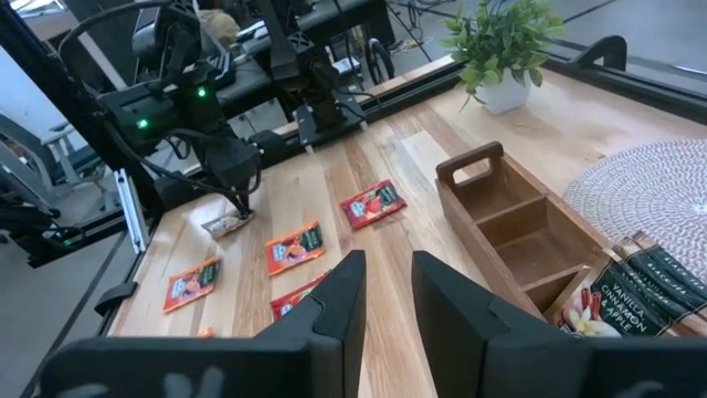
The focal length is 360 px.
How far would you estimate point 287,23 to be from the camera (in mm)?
556

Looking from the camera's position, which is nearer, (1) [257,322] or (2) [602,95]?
(1) [257,322]

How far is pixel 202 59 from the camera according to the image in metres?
0.451

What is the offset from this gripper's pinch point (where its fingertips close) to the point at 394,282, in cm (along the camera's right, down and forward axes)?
(2.9, 6.1, 24.4)

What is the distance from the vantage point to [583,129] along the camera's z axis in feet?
1.415

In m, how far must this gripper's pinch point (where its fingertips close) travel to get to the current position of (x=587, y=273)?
0.189

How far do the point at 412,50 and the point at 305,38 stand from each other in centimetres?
317.7

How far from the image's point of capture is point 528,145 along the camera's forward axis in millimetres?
447

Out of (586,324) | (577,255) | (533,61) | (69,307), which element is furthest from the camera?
(69,307)

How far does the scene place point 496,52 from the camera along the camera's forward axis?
465 mm

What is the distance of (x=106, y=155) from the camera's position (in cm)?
61.0

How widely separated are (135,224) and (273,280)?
34.4 cm

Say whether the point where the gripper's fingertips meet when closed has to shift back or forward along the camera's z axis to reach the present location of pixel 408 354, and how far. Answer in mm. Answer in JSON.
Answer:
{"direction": "forward", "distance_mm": 182}

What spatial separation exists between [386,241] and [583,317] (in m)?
0.211

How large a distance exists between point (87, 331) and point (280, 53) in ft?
7.114

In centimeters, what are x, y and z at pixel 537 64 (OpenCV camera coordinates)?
(23.2, -17.4, 45.3)

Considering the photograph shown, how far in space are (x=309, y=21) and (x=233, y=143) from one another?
0.628 m

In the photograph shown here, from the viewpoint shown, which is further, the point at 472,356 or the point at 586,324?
the point at 586,324

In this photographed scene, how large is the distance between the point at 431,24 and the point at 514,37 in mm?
3878

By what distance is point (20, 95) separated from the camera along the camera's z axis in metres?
2.877

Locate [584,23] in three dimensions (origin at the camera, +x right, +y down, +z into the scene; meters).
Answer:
(1.786, -1.380, 2.764)

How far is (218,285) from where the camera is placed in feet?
1.475

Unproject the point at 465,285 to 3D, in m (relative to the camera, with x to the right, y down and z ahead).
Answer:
(0.025, 0.019, 0.080)

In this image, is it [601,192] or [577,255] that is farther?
[601,192]

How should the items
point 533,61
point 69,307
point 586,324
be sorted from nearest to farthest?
point 586,324 → point 533,61 → point 69,307

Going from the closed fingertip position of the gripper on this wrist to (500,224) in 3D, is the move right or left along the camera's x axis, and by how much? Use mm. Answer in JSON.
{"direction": "right", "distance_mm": 117}

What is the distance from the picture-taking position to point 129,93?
40.4cm
